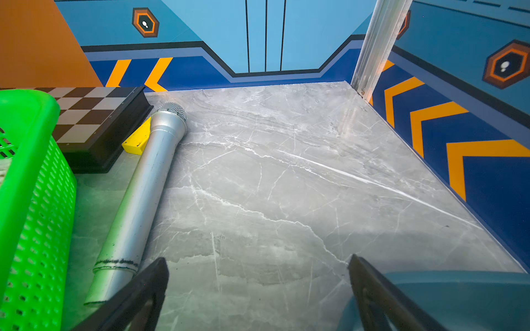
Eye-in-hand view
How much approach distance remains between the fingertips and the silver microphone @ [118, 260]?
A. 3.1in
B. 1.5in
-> B
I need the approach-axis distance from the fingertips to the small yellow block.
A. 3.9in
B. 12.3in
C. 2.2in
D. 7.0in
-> D
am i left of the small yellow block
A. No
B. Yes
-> A
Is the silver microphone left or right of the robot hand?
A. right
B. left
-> B
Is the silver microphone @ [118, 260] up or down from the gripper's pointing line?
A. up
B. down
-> B
